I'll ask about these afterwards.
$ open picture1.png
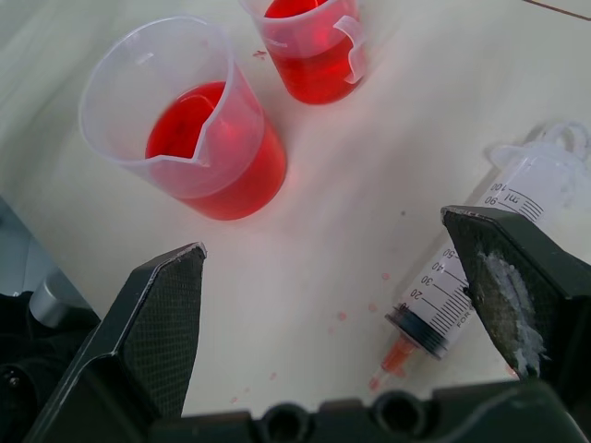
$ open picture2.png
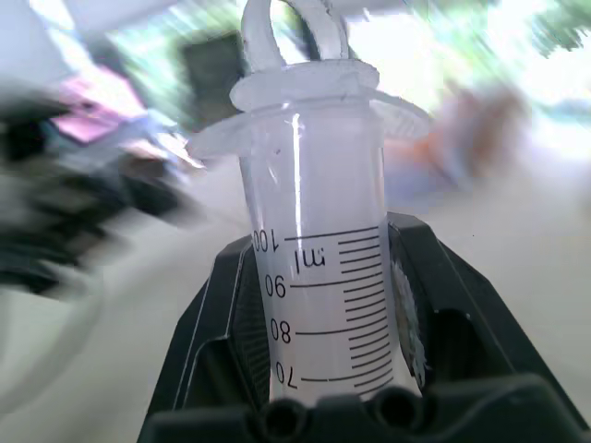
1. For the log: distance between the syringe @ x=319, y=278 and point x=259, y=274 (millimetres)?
Straight line: 14 mm.
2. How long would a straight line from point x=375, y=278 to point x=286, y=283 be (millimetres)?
Around 19 mm.
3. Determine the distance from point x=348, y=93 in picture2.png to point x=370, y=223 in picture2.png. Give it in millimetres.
About 28 mm apart.
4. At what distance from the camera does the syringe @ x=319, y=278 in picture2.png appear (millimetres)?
Its depth is about 77 mm.
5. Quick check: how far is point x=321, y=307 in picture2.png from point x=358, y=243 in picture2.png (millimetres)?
The distance is about 16 mm.
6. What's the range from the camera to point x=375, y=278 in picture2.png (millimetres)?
It's roughly 80 mm from the lens.
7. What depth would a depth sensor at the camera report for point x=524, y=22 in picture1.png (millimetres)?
It's 252 mm away.
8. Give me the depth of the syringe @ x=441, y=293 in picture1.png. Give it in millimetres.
It's about 196 mm away.
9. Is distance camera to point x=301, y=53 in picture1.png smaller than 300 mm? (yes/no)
yes
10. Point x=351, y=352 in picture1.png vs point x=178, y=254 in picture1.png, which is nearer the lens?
Point x=178, y=254 in picture1.png, I think.
